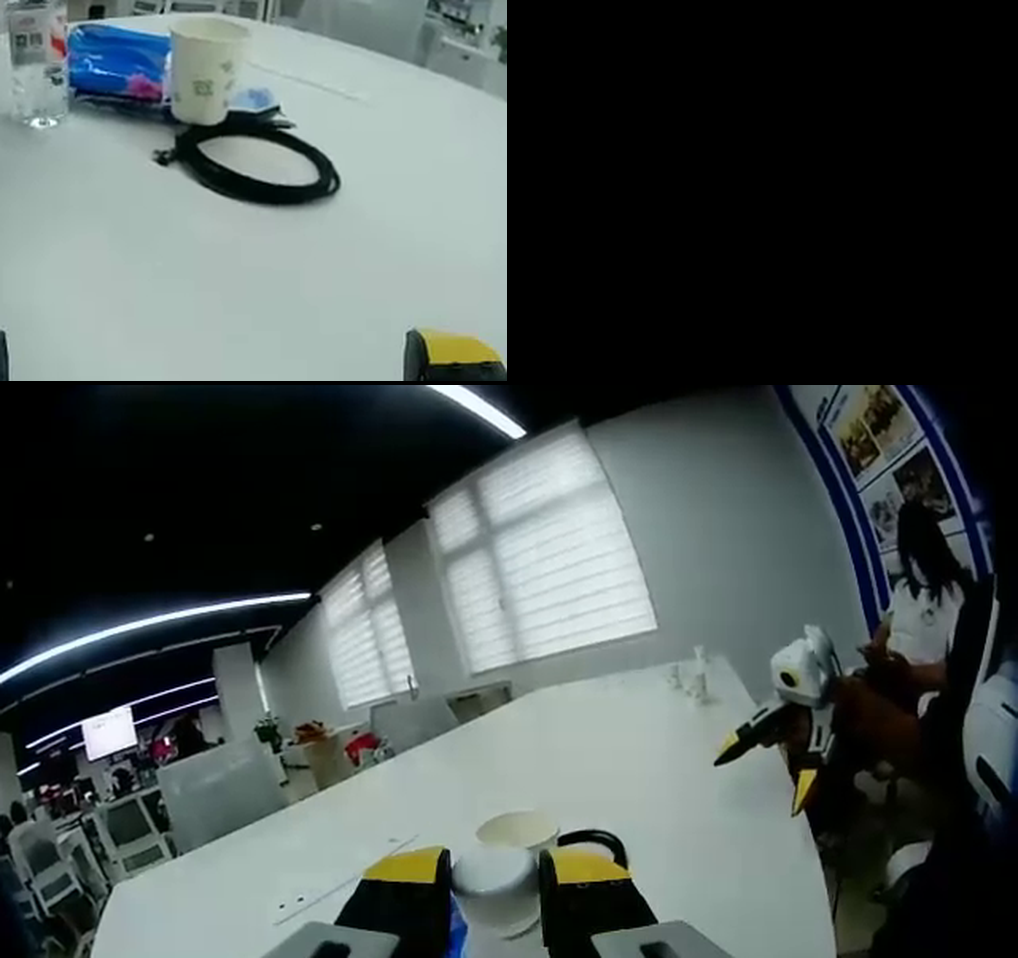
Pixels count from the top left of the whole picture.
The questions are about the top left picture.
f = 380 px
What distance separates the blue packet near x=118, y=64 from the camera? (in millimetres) 358mm.
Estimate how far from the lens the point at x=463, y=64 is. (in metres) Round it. 2.27m.
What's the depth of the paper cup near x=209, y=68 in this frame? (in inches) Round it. 12in.
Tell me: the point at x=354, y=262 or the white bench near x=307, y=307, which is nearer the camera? The white bench near x=307, y=307.
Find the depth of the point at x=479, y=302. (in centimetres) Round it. 23cm.
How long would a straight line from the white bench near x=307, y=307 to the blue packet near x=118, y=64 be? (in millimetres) 299mm.
